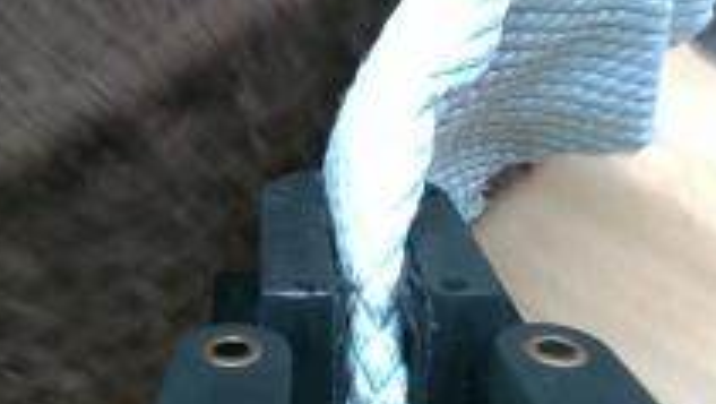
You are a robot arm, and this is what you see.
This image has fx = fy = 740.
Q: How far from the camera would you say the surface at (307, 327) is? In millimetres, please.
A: Roughly 77mm
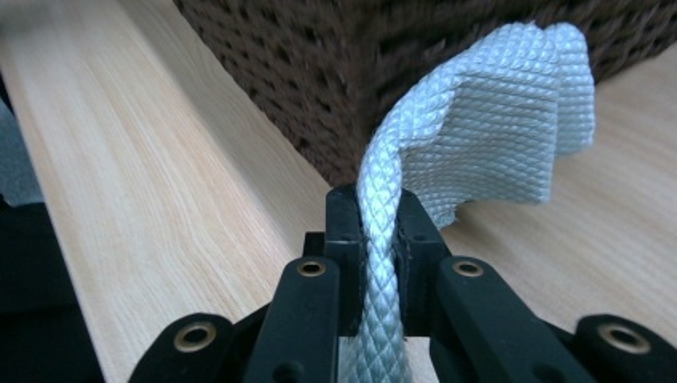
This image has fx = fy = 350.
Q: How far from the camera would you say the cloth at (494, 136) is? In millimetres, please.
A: Roughly 97mm
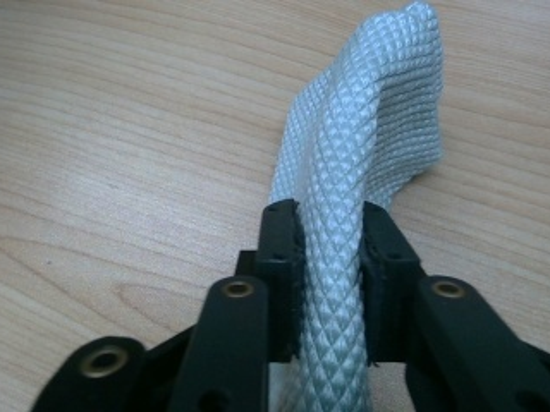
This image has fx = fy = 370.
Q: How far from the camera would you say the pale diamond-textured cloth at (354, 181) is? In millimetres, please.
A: Roughly 82mm
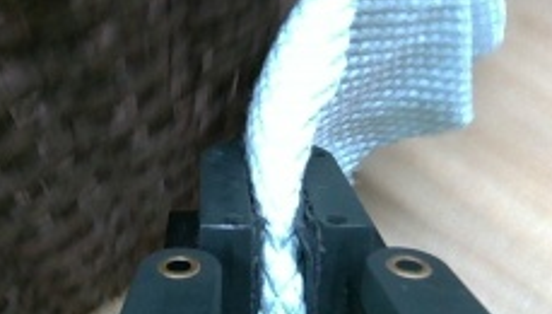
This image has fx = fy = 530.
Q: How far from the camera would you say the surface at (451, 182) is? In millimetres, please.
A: Roughly 182mm
